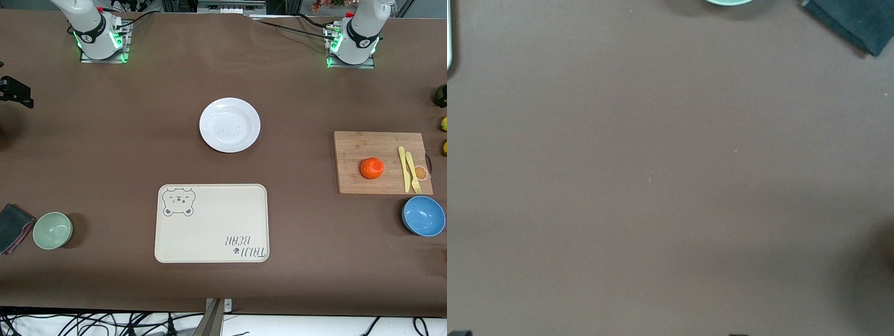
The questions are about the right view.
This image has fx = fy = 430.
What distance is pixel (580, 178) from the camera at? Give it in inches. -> 22.4 inches
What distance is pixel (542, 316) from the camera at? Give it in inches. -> 23.9 inches
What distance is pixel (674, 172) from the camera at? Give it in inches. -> 22.5 inches
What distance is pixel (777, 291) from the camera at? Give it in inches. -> 24.0 inches
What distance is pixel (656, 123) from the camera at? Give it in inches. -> 22.0 inches
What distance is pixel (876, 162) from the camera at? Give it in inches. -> 22.8 inches
